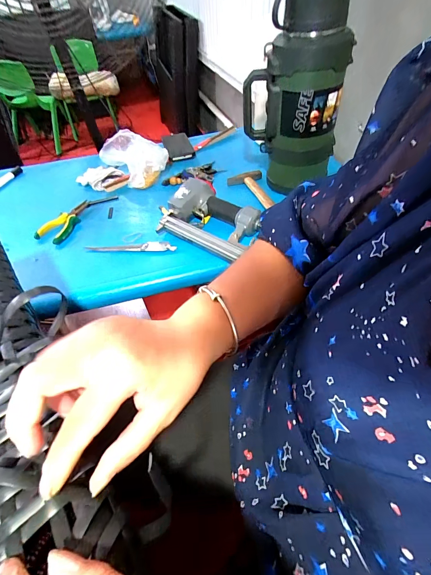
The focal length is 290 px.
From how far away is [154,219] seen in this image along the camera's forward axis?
689 millimetres

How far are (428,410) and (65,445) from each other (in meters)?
0.207

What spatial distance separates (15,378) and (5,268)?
0.162m

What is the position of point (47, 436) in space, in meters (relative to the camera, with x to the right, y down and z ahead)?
(-0.119, 0.105, 0.202)

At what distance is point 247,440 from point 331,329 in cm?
18.8

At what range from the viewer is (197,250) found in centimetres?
58.2

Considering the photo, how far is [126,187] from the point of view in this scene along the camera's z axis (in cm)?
76.8

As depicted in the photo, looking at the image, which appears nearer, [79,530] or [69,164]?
[79,530]

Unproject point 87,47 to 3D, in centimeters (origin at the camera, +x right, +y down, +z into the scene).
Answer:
(-89.7, -168.7, 201.3)

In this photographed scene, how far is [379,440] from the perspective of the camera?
0.585 feet

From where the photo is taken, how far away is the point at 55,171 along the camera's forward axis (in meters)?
0.891

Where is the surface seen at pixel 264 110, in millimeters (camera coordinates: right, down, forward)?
(135, -493, 798)

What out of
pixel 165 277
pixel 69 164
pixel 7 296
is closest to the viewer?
pixel 7 296

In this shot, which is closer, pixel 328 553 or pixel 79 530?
pixel 79 530

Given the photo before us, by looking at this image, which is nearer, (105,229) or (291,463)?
(291,463)

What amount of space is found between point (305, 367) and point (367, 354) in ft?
0.207

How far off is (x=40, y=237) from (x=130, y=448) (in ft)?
2.014

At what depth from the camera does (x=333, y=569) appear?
0.243 m

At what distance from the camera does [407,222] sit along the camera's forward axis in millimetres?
189

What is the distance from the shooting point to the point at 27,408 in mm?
163

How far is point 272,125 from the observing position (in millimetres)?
621

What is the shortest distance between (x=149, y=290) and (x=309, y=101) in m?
0.467

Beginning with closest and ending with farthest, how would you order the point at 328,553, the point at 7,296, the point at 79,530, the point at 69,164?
the point at 79,530
the point at 328,553
the point at 7,296
the point at 69,164
